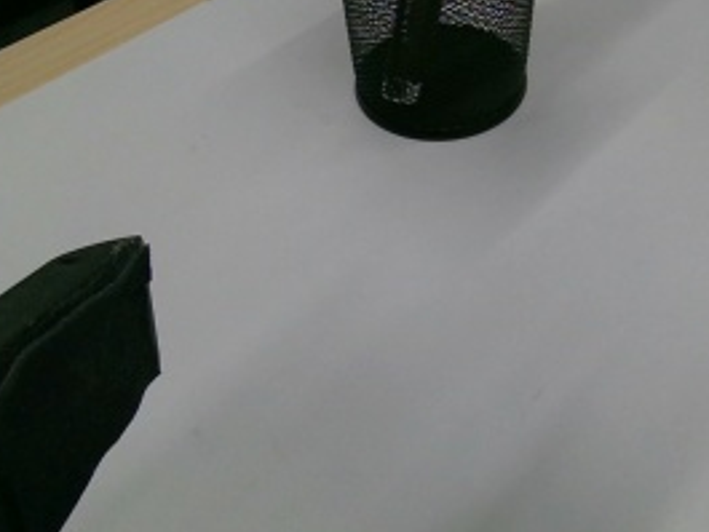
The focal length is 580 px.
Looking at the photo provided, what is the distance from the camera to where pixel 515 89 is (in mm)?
258

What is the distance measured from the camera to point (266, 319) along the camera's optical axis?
8.51 inches

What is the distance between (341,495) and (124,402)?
4.18 inches

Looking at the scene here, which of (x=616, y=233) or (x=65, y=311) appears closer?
(x=65, y=311)

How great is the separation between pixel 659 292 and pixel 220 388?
157mm

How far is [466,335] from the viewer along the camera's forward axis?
0.658ft

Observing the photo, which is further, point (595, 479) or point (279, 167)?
point (279, 167)

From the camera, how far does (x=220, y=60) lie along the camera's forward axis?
0.32m

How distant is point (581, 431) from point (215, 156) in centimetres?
19.4

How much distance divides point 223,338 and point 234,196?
0.229 feet

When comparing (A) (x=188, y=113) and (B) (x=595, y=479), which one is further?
(A) (x=188, y=113)

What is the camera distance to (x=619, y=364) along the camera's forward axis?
0.611 feet

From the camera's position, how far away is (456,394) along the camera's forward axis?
0.19m

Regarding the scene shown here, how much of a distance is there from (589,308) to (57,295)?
17.3cm

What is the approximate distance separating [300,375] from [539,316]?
8.5cm

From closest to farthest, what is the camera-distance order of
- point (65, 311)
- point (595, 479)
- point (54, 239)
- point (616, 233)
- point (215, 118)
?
point (65, 311), point (595, 479), point (616, 233), point (54, 239), point (215, 118)

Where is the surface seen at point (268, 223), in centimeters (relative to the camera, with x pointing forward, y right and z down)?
(24.4, -3.5, -1.8)

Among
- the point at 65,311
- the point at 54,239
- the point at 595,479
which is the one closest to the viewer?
the point at 65,311

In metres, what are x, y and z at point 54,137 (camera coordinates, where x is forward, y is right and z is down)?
(0.296, -0.147, -0.063)

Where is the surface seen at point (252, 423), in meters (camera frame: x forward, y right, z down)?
(0.193, -0.033, 0.051)

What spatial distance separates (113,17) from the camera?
400 millimetres

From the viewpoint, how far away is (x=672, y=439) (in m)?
0.17

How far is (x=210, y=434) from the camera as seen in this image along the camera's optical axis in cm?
19.3
